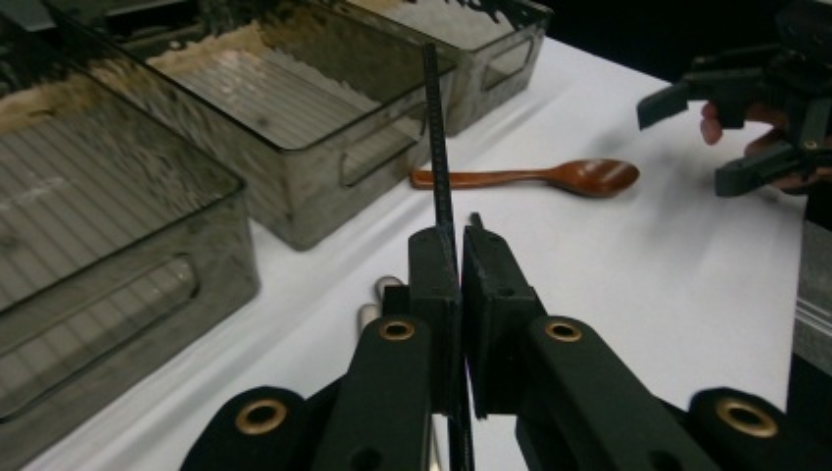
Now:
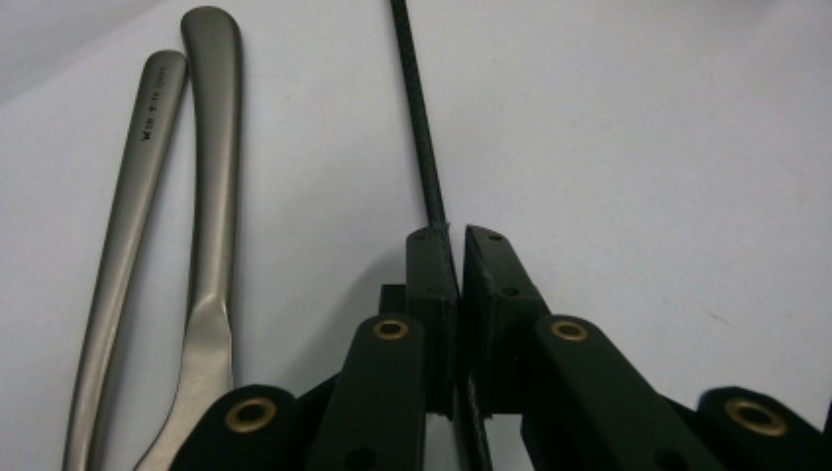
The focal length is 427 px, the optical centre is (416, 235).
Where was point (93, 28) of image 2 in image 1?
[319, 284]
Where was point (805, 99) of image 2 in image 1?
[729, 331]
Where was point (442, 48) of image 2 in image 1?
hidden
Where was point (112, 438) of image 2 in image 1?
out of view
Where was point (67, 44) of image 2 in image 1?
[307, 295]
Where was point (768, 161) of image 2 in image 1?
[714, 373]
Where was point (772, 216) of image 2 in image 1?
hidden
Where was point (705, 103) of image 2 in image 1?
[673, 334]
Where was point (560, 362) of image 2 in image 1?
on the gripper
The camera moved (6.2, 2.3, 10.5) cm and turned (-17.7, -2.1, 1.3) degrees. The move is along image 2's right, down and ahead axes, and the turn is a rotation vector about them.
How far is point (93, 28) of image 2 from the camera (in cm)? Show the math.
Same point in image 1: (319, 284)
Lens distortion: small
With the camera's turn undone = (319, 284) rotated by (17.7, 2.1, -1.3) degrees = (334, 153)
Shift in x = 334 - 93 = 241 px
Pixels from centre = 334 - 416 = -82 px
Depth = (focal length × move right - pixels from centre × move ahead) / shift = (427 × 6.2 - (-82) × 10.5) / 241 = (2647.4 - (-861)) / 241 = 3508.4 / 241 = 14.6 cm
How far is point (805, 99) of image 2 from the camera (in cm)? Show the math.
Same point in image 1: (729, 331)
Lens distortion: small
With the camera's turn undone = (729, 331) rotated by (17.7, 2.1, -1.3) degrees = (748, 191)
Shift in y = 191 - 99 = 92 px
Pixels from centre = 191 - 235 = -44 px
Depth = (focal length × move down - pixels from centre × move ahead) / shift = (427 × 2.3 - (-44) × 10.5) / 92 = (982.1 - (-462)) / 92 = 1444.1 / 92 = 15.7 cm
